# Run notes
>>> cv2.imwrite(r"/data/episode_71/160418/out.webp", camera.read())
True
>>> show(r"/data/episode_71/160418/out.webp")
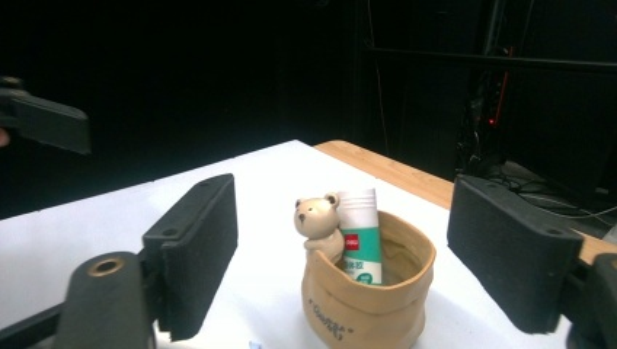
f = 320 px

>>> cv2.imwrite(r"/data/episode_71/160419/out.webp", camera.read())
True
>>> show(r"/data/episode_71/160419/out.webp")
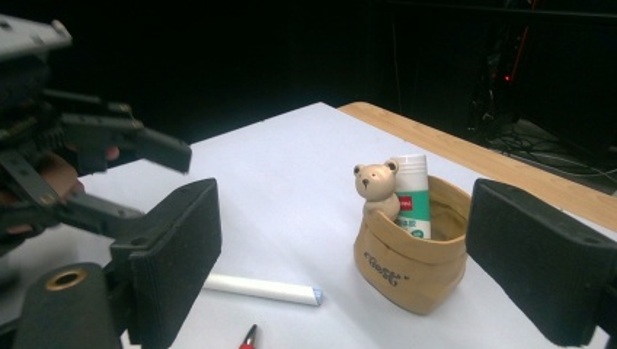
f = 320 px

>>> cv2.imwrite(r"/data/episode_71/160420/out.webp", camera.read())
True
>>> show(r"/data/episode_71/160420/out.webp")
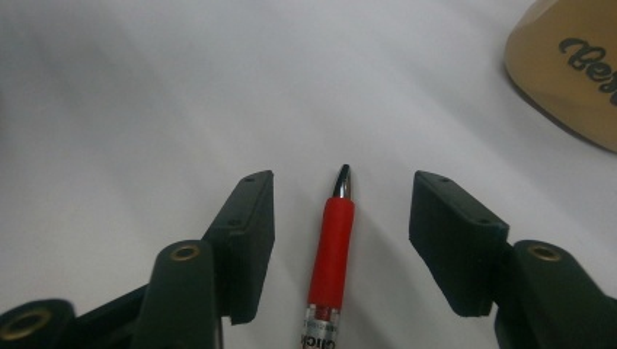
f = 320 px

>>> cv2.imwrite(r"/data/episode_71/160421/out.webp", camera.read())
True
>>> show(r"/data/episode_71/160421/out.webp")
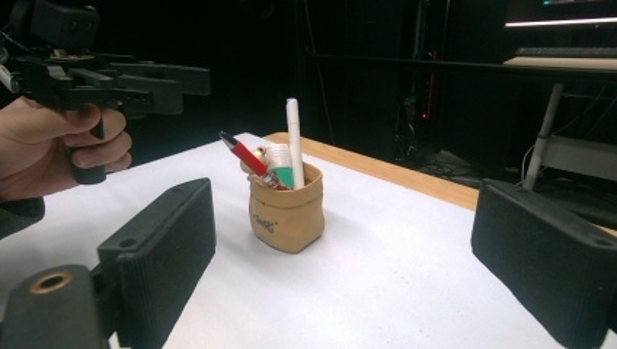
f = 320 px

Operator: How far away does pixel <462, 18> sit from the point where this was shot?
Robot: 176.3cm, roughly.
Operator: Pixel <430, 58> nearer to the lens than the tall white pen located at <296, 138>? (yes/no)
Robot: no
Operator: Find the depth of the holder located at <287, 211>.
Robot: Depth: 31.1cm.
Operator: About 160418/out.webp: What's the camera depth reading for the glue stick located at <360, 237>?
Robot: Depth: 20.0cm.
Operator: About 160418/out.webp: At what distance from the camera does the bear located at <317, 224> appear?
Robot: The camera is 18.3cm from the bear located at <317, 224>.
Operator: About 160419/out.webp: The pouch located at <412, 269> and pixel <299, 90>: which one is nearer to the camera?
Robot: The pouch located at <412, 269> is the nearer one.
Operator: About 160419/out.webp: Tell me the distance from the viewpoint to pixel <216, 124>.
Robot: About 116.8cm from the camera.
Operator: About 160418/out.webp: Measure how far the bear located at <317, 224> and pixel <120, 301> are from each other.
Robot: About 13.7cm.
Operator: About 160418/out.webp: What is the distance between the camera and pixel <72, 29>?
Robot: Roughly 83.0cm from the viewpoint.
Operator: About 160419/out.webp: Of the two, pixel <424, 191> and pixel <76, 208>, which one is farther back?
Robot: Probably pixel <424, 191>.
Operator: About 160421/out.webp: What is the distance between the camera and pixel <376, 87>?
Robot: Maybe 155.8cm.
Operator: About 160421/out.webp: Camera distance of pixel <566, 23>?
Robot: Depth: 123.7cm.
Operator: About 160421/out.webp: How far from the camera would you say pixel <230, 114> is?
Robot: Close to 140.2cm.
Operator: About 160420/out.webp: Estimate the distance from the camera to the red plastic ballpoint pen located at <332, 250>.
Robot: Looks like 11.1cm.
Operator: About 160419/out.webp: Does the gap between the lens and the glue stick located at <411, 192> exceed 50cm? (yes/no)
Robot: no
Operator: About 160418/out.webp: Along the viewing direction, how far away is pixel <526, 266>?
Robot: I'd say 7.1cm.
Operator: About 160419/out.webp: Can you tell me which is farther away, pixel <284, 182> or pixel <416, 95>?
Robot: The farther one is pixel <416, 95>.
